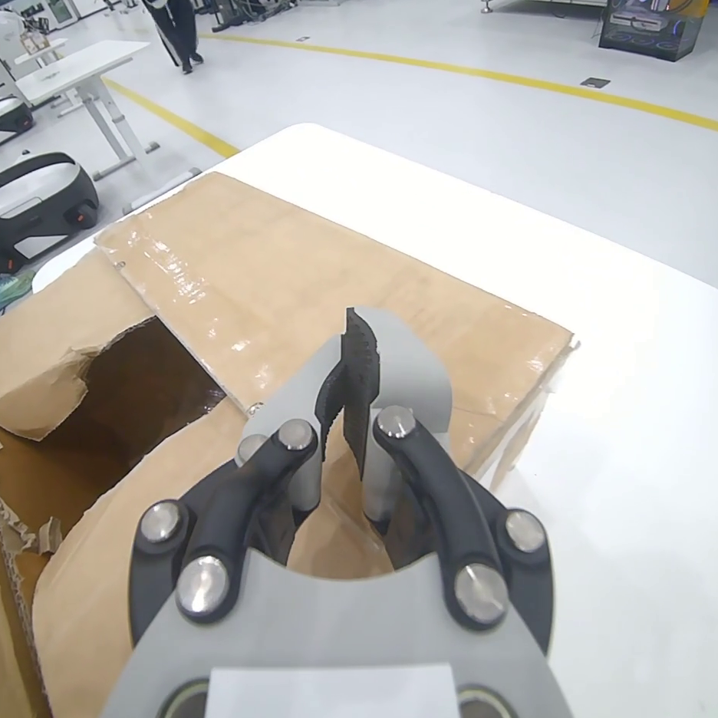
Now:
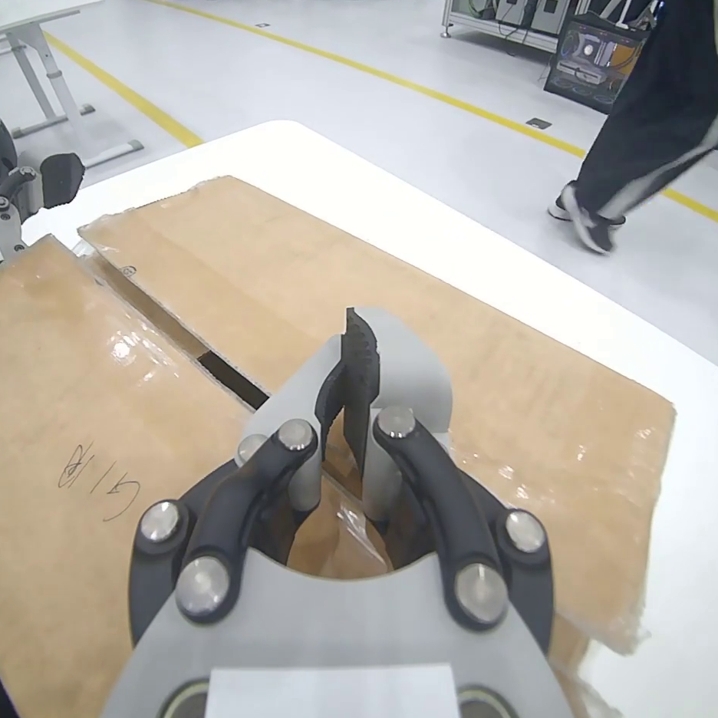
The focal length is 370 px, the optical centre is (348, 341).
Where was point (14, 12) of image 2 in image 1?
[78, 68]
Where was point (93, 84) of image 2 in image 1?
[157, 123]
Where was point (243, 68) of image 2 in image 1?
[287, 84]
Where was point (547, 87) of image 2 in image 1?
[602, 44]
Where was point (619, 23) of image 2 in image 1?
out of view
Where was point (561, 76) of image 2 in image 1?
[616, 29]
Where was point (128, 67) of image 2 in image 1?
[186, 101]
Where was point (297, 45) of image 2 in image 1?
[336, 52]
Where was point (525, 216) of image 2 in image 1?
[582, 185]
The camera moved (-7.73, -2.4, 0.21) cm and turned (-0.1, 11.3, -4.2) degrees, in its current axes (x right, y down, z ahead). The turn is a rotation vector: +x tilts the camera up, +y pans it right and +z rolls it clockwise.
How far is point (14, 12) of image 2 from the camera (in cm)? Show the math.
Match in image 1: (78, 68)
Lens distortion: too large to triangulate
Depth by eye: about 129.6 cm
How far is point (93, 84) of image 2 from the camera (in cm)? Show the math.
Match in image 1: (157, 123)
Lens distortion: too large to triangulate
Depth by eye: about 230.3 cm
